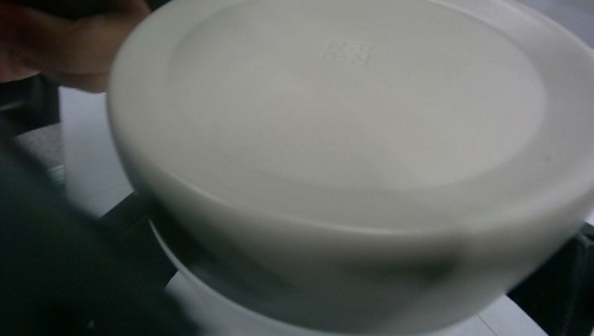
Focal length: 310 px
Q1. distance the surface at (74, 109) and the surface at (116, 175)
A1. The distance is about 0.110 metres.

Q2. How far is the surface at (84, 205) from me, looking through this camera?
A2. I'd say 0.221 metres.

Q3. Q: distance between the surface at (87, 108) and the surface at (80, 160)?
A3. Around 0.072 metres.

